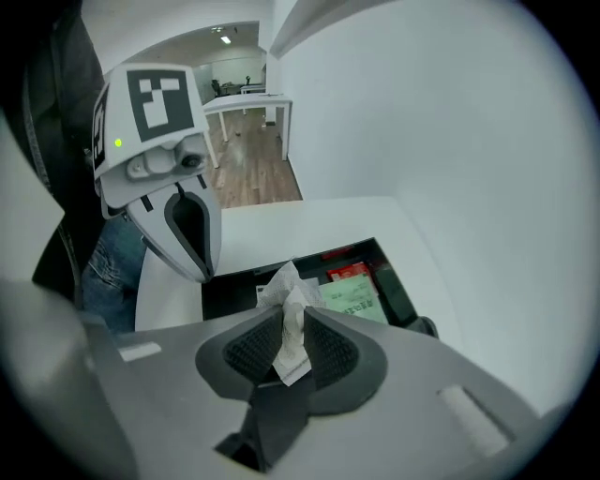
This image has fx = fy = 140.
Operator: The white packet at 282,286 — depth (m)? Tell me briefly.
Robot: 0.116 m or so.
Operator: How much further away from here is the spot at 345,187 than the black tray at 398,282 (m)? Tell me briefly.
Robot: Looks like 0.441 m.
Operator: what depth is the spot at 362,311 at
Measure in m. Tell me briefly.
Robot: Around 0.178 m.
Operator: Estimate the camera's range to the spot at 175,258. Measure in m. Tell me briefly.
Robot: About 0.103 m from the camera.
